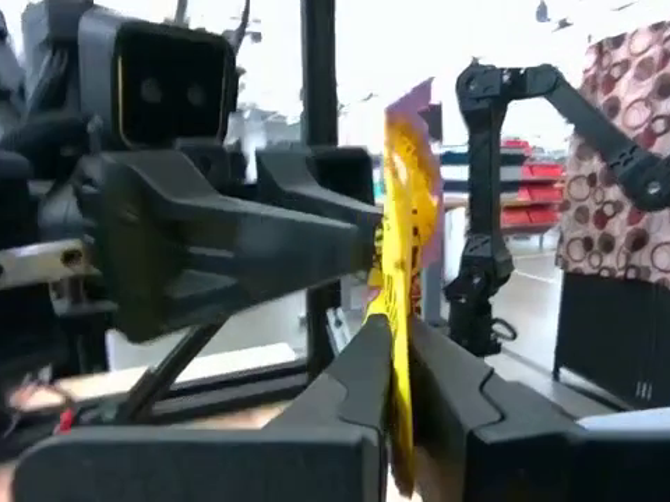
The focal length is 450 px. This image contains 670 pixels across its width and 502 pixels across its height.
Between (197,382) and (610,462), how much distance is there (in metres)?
0.570

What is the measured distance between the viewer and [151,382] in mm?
488

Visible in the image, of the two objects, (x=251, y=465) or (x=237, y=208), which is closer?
(x=251, y=465)

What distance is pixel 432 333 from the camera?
92 millimetres

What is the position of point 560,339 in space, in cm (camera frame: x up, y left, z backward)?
(-48.4, -123.2, -240.2)

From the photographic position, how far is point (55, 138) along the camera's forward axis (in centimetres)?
20.3

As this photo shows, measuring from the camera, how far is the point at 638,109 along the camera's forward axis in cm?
188.3

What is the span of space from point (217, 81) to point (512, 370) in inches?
103.08

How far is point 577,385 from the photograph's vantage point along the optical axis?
2296 millimetres

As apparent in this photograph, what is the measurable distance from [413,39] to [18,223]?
12.065ft

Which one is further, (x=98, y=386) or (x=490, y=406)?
(x=98, y=386)

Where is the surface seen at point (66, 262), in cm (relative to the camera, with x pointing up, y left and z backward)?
(-0.4, 8.1, -14.0)

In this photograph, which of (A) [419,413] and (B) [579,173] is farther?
(B) [579,173]

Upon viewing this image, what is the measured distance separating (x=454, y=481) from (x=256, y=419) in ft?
1.571

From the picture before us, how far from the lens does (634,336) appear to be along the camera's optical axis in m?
1.986

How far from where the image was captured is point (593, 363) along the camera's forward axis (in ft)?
7.230

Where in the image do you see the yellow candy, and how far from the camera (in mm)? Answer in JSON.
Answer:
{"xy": [404, 265], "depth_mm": 90}

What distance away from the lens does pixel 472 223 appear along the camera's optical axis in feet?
2.298
